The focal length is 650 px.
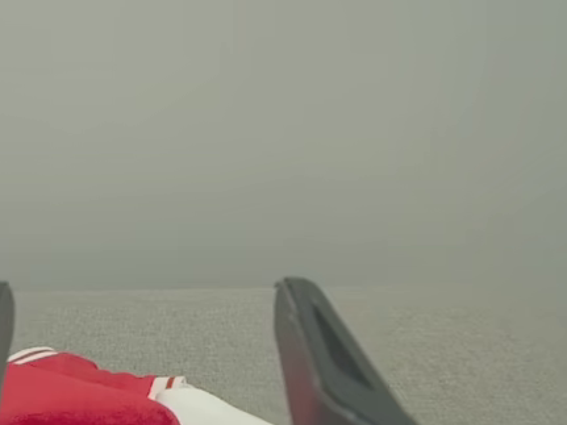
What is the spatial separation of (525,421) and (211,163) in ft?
1.327

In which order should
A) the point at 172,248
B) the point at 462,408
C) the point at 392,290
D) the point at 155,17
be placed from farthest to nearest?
the point at 172,248 > the point at 155,17 > the point at 392,290 > the point at 462,408

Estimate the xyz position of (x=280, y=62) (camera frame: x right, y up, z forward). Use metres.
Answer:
(-0.004, 0.144, 0.636)

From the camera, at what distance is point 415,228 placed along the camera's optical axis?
2.384ft

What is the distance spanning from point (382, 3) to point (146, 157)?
10.52 inches

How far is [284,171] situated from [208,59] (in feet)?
0.459

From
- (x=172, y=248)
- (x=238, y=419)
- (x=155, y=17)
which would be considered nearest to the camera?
(x=238, y=419)

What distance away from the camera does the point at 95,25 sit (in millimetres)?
599

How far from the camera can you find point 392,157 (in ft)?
2.264

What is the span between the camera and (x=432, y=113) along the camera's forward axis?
67.5 cm

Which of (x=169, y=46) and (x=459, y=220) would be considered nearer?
(x=169, y=46)

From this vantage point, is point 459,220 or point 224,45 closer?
point 224,45

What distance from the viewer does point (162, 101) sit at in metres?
0.637

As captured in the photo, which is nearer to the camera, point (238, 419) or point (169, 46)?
point (238, 419)

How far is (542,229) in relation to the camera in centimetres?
74.1

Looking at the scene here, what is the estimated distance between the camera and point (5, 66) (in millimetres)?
602

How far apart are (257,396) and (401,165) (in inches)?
16.07

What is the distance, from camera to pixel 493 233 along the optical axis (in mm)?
738

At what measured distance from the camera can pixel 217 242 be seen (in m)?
0.708

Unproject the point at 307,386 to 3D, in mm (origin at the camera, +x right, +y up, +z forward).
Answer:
(3, -24, 92)

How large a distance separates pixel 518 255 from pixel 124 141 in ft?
1.410

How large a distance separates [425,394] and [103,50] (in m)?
0.430

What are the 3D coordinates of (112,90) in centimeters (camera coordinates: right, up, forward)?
(-16.8, 12.2, 62.6)
